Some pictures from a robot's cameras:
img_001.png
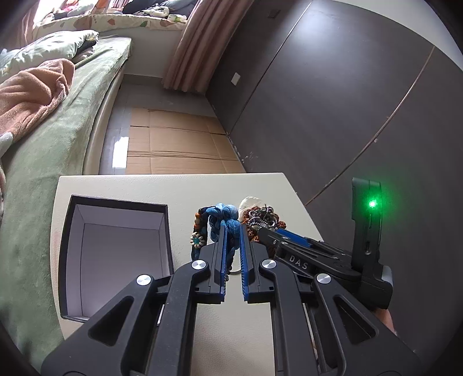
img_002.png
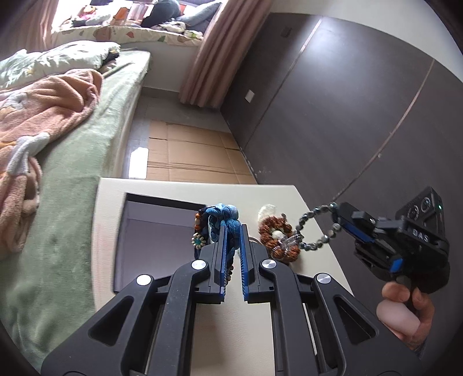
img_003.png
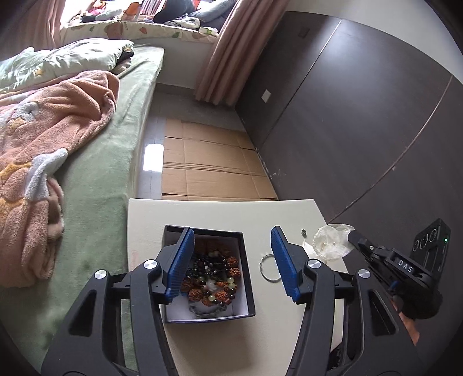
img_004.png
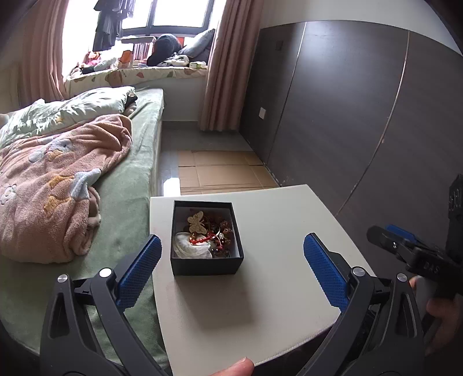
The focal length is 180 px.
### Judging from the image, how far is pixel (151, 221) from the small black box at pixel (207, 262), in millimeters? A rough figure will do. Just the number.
157

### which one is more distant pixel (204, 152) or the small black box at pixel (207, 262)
pixel (204, 152)

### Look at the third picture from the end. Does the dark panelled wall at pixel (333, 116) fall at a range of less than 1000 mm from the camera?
Yes

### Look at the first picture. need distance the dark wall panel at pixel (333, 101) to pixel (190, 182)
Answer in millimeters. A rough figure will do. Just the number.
682

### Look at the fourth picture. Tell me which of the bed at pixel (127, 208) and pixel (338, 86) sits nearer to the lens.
bed at pixel (127, 208)

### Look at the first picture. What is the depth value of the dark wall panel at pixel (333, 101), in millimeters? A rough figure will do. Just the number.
598

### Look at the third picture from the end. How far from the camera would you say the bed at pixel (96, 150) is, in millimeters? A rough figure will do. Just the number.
278

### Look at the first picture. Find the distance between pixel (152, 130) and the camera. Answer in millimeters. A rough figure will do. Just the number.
991

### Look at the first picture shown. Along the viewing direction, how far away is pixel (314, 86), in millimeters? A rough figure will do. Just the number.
667

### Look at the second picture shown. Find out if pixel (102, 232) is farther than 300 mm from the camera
No

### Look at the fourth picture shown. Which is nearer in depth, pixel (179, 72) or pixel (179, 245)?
pixel (179, 245)

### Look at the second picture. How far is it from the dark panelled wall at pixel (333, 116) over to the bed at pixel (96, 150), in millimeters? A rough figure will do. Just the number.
894

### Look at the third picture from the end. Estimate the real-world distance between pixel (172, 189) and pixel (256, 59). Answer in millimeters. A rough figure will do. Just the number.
1462

